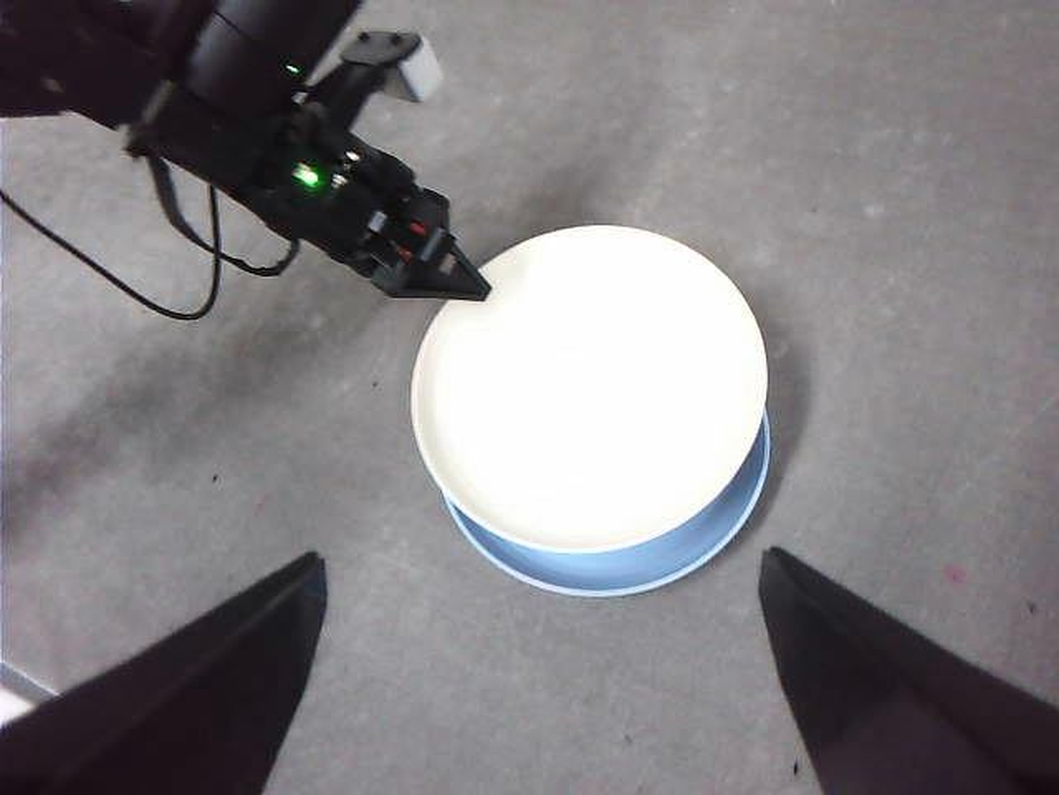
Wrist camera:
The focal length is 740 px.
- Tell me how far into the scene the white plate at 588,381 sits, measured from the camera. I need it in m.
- 0.444 m, roughly.
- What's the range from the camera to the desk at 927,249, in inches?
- Estimated at 20.3 in.
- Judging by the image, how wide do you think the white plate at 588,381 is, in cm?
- Best guess: 20.2 cm.
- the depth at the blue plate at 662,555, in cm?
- Depth: 42.0 cm.
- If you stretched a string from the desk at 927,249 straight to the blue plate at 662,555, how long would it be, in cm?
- It's about 29.0 cm.
